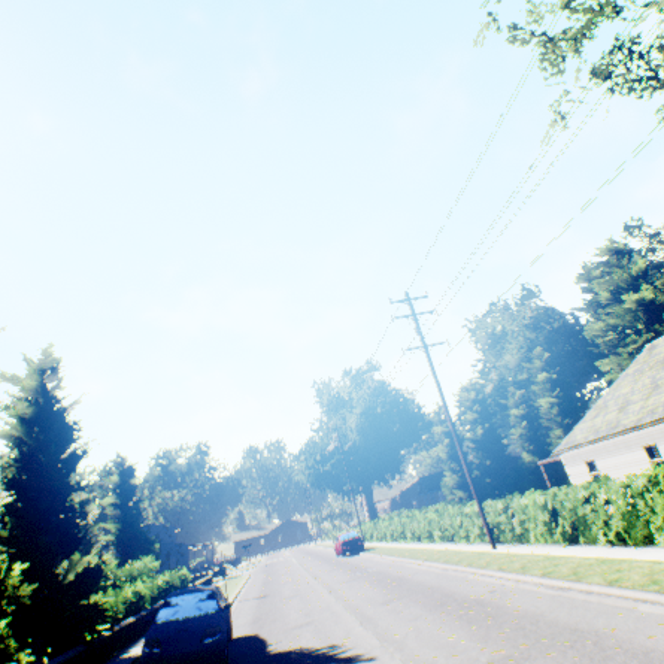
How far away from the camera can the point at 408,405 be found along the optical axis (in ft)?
258

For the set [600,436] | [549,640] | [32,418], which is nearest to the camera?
[549,640]

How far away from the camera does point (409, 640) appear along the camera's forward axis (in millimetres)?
9977

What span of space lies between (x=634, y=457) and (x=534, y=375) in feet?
123

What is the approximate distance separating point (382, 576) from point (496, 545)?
5040 mm

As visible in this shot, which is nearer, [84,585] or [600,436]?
[84,585]

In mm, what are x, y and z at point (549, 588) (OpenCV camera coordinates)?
(5002, 5892, 11673)

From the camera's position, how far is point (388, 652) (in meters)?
9.50

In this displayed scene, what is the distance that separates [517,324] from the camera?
69.1 meters

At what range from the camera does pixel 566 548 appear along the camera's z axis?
1609 cm

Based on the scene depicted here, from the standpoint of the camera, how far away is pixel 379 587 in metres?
18.1

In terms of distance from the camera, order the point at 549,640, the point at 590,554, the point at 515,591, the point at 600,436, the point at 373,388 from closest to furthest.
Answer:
1. the point at 549,640
2. the point at 515,591
3. the point at 590,554
4. the point at 600,436
5. the point at 373,388

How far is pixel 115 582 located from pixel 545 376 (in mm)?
50139

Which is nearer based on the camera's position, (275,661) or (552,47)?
(275,661)

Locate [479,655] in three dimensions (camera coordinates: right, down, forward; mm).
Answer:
(2347, 5170, 8118)

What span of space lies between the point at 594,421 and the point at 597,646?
2497 cm

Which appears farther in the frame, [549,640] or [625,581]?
[625,581]

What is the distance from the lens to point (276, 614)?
17670mm

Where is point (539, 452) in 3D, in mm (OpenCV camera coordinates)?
(23777, 13754, 57247)

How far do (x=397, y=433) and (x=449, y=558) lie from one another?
61.3 m

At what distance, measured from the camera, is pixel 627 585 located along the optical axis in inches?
386

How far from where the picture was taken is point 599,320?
5951 cm

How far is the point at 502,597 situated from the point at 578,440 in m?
20.8
